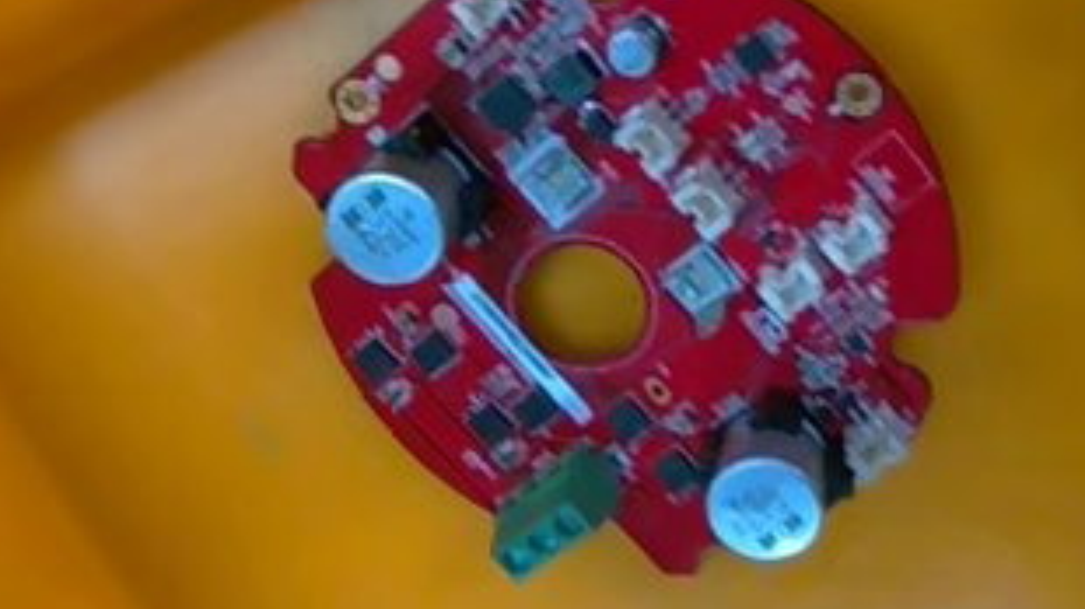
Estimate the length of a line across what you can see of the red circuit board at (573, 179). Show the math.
Physical span ~ 7.3 cm
Edges: (424, 5), (764, 401)
Span in pixels = sqrt((764 - 424)**2 + (401 - 5)**2) = 522 px
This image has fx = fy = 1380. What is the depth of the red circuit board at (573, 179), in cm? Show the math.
Depth = focal length * physical span / span in pixels = 1380 * 7.3 / 522 = 19.3 cm
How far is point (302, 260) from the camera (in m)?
0.20
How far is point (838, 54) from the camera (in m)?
0.18
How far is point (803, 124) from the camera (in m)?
0.18
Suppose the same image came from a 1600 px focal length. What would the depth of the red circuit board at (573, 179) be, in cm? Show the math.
Depth = focal length * physical span / span in pixels = 1600 * 7.3 / 522 = 22.4 cm
